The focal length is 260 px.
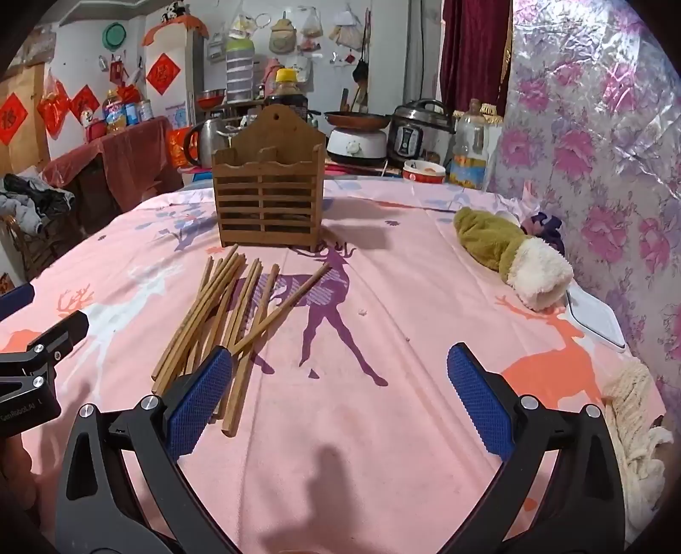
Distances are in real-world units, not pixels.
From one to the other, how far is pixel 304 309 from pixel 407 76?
2.333 metres

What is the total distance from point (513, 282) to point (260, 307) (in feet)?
0.974

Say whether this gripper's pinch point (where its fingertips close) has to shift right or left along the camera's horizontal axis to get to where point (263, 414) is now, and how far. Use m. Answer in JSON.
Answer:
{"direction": "left", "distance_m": 0.053}

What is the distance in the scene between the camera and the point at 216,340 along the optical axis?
0.667 ft

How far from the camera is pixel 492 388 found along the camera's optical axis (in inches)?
2.81

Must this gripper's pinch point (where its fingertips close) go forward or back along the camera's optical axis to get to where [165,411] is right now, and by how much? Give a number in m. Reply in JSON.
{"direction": "back", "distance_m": 0.069}

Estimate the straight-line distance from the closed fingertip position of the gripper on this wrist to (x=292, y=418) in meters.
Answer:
0.072

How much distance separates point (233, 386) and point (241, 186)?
0.248 meters

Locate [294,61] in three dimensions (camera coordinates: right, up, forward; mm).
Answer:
(-414, 1864, 1737)

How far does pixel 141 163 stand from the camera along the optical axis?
1.381 m

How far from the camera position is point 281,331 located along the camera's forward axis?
0.220 metres

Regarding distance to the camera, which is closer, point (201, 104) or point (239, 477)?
point (239, 477)

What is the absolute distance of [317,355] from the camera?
7.84 inches

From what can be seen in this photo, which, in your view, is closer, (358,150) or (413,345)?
(413,345)

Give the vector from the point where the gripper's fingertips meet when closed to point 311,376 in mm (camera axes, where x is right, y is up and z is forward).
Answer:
(-23, -40, 53)

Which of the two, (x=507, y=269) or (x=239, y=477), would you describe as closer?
(x=239, y=477)

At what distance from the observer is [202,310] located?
8.90 inches

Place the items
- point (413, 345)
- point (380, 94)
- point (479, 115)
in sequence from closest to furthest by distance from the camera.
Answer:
point (413, 345) < point (479, 115) < point (380, 94)

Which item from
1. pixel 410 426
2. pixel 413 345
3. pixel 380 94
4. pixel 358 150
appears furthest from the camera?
pixel 380 94

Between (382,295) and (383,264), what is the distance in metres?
0.064

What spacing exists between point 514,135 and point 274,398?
75.8cm

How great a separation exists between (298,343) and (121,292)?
0.804 feet

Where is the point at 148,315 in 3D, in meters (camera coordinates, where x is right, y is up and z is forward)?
(-0.202, -0.045, 0.218)

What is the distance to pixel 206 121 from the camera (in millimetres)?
873

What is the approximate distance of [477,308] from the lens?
251mm

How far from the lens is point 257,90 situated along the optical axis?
5.811ft

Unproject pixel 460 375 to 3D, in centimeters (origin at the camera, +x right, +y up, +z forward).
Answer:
(4.9, -4.2, 9.3)
